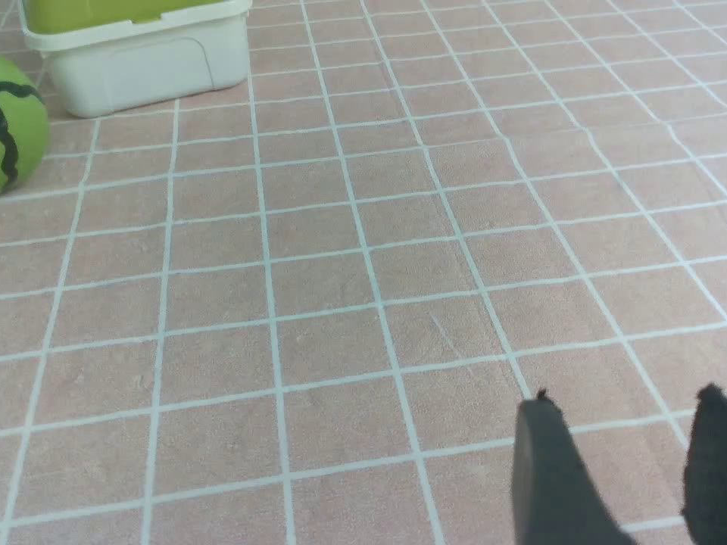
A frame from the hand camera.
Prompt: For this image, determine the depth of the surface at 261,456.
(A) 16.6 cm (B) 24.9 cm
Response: (B)

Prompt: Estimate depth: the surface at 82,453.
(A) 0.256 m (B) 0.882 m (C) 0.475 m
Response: (A)

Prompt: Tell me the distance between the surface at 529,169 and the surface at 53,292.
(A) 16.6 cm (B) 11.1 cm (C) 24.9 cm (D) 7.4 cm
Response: (C)

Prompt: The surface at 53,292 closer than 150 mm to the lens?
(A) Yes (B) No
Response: (B)

